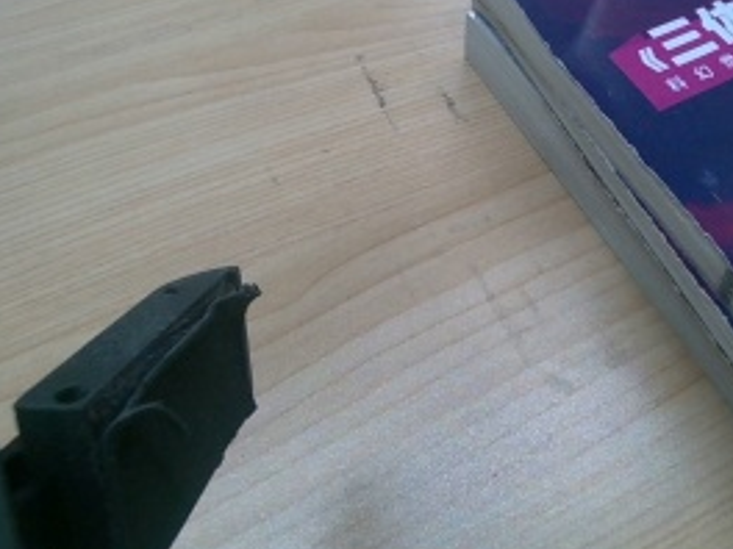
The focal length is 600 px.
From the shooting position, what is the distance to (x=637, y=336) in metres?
0.15

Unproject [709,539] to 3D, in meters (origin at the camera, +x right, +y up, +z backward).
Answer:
(0.074, -0.057, -0.122)

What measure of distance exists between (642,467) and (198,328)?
10.5 cm

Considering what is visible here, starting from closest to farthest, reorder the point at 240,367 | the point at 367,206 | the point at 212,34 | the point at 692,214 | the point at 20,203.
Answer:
the point at 240,367, the point at 692,214, the point at 367,206, the point at 20,203, the point at 212,34

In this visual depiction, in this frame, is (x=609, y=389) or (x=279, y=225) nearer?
(x=609, y=389)

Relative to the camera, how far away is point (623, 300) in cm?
15.4

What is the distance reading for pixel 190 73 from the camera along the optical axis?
8.96 inches

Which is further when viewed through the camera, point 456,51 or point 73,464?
point 456,51

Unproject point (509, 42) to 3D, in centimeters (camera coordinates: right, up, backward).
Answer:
(4.4, 7.1, -17.9)

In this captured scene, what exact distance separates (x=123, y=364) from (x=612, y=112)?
0.12 m

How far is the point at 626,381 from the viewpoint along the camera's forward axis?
0.468 feet

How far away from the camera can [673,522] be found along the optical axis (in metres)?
0.12

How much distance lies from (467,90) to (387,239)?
0.07m

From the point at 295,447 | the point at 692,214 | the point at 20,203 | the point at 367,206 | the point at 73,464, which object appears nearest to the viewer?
the point at 73,464

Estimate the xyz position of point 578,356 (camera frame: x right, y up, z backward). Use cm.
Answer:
(5.4, -2.1, -14.8)

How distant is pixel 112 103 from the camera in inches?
8.81

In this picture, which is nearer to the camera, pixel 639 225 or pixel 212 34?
pixel 639 225

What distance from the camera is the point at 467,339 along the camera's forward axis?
15.5cm

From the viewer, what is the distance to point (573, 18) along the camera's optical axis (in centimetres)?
16.1

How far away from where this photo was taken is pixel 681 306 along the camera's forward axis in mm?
138

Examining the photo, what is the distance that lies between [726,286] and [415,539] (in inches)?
3.41

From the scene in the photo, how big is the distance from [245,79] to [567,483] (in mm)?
172

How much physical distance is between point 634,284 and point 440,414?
0.208 ft
